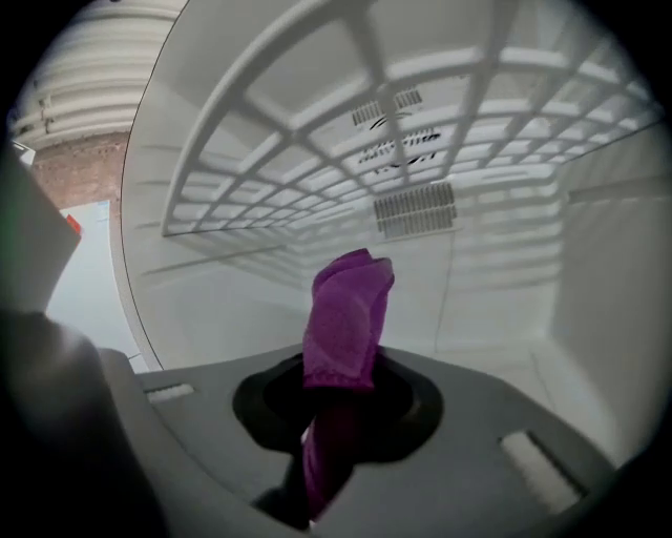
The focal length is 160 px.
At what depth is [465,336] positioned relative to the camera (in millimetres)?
159

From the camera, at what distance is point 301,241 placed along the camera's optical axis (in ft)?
0.790

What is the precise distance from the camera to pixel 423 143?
7.3 centimetres

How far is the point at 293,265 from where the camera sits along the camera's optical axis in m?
0.238

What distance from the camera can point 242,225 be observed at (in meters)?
0.165

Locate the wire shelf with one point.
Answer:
(314, 158)

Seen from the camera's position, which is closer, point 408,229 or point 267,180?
point 267,180

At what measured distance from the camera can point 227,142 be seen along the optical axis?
0.450 ft

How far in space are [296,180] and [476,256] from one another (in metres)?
0.186

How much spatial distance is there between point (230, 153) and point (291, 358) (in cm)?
21.9

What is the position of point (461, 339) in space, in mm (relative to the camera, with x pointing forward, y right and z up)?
(161, 155, -92)

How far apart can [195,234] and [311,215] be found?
148 millimetres

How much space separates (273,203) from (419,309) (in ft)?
0.648

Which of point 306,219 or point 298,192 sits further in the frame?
point 306,219

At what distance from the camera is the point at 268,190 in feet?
0.317

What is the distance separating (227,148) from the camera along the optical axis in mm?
138

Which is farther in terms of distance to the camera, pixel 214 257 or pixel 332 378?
pixel 214 257

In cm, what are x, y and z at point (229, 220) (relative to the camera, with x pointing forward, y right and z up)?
(12.9, -10.2, 4.4)
